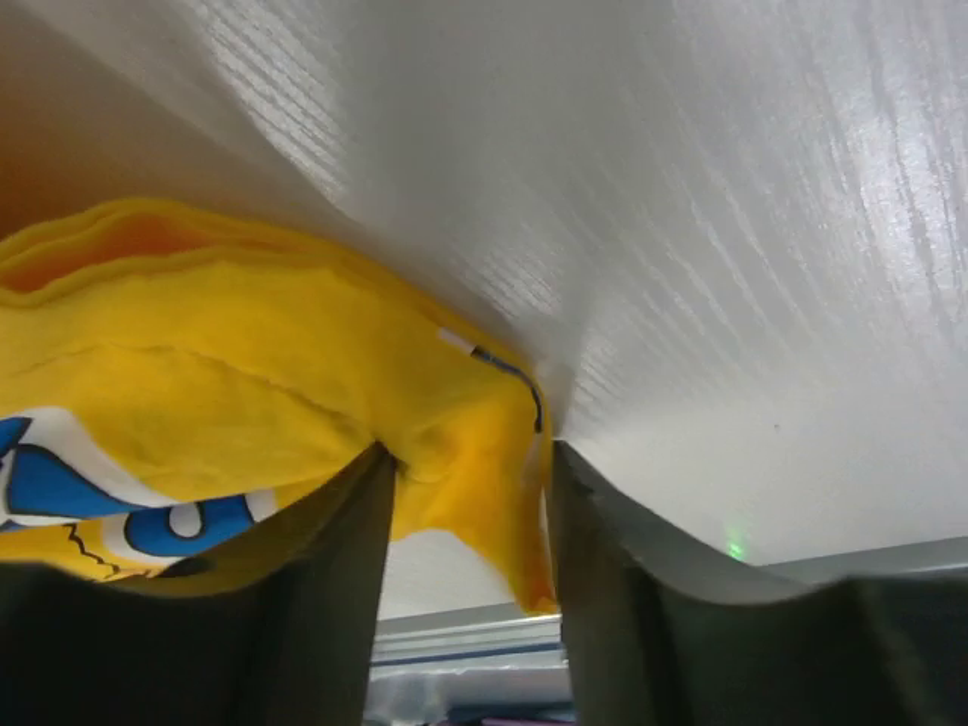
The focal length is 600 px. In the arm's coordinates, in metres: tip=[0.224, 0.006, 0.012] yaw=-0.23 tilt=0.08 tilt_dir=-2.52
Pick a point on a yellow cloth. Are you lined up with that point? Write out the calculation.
Yellow cloth: at (230, 356)
Going straight down, the gripper lands at: (469, 448)
Offset right in the image ≈ -0.041 m
Offset up in the image ≈ 0.048 m
Image right, in the arm's axes = (cos(yaw), sin(yaw)) = (cos(-0.23), sin(-0.23)) = (0.974, -0.228)
Image up, in the arm's axes = (-sin(yaw), cos(yaw)) = (0.228, 0.974)
Move = offset right × image right + offset up × image up = -0.041 × (0.974, -0.228) + 0.048 × (0.228, 0.974) = (-0.029, 0.056) m
Target = tip + move = (0.224, 0.006) + (-0.029, 0.056) = (0.195, 0.062) m
Length of the move = √((-0.029)² + 0.056²) = 0.063 m
Lined up (within 0.02 m)? 0.063 ≥ 0.02, so no
